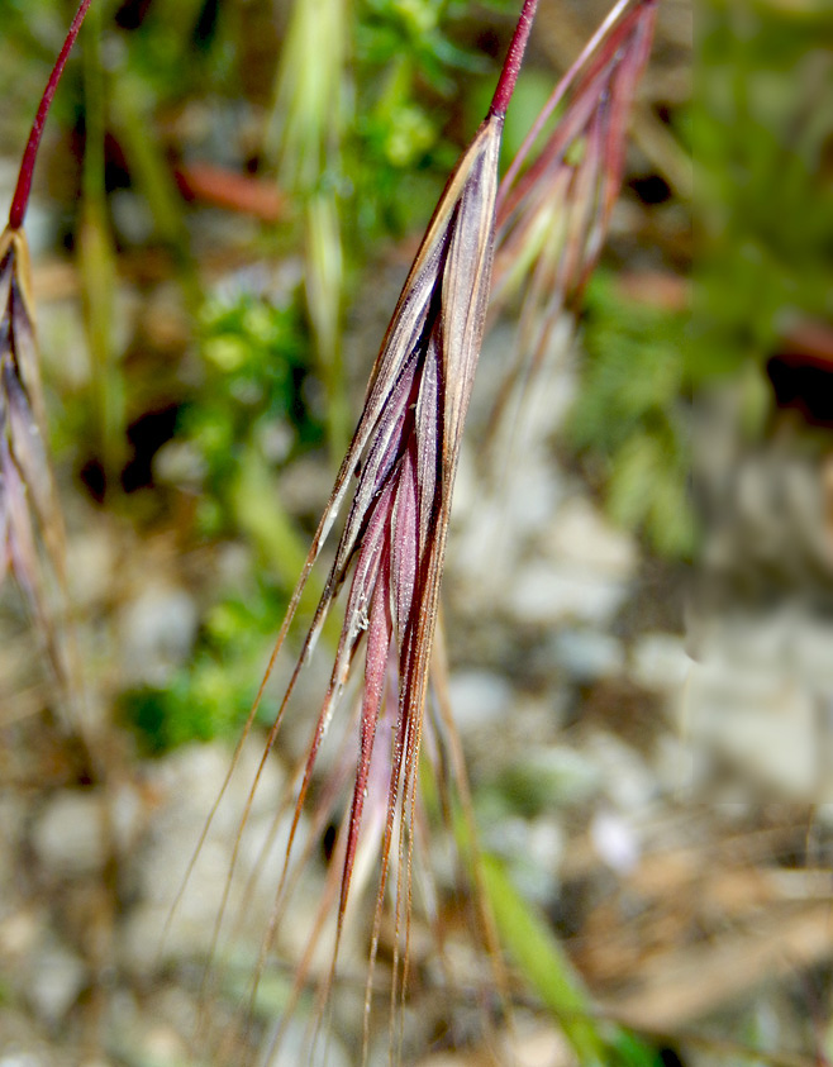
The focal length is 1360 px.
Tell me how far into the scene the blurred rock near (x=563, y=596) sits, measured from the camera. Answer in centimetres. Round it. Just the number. 14
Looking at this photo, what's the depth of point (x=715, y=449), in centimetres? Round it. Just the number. 15
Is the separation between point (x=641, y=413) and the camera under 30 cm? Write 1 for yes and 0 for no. 1
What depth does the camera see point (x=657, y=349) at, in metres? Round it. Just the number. 0.14
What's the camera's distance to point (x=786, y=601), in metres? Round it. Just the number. 0.14
